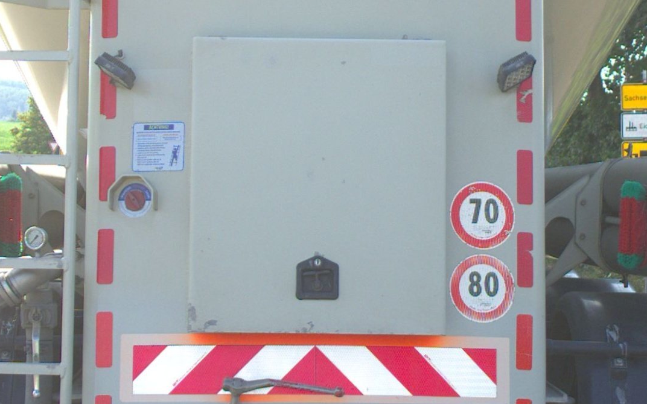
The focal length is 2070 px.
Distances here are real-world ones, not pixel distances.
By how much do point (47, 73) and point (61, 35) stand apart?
173mm

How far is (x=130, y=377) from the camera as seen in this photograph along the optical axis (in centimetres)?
598

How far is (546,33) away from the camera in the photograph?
6063 millimetres

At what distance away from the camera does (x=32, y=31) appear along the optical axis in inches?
246

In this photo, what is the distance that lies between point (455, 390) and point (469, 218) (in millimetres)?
504

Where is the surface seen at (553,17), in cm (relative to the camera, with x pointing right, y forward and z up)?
(69, 622, 55)

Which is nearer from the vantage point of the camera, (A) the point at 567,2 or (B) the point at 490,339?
(B) the point at 490,339

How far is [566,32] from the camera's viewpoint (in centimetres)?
665

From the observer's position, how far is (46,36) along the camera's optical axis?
7.07m

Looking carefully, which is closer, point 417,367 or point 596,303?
point 417,367

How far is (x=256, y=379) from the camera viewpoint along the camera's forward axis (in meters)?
5.85

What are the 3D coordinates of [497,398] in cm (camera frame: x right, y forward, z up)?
(50, 590, -56)

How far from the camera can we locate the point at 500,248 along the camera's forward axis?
5999mm

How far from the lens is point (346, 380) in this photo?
5840mm

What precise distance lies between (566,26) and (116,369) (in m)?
1.95

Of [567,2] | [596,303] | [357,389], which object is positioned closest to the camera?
[357,389]

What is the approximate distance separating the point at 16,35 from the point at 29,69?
486 millimetres

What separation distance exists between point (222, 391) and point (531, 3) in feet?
4.77

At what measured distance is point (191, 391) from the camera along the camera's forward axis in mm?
5833

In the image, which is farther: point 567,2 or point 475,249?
point 567,2

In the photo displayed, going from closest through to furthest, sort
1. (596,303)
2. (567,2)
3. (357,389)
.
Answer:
(357,389), (567,2), (596,303)

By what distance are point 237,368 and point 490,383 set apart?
2.36ft

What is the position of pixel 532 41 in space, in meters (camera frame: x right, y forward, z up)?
(0.61, 6.07, 0.47)
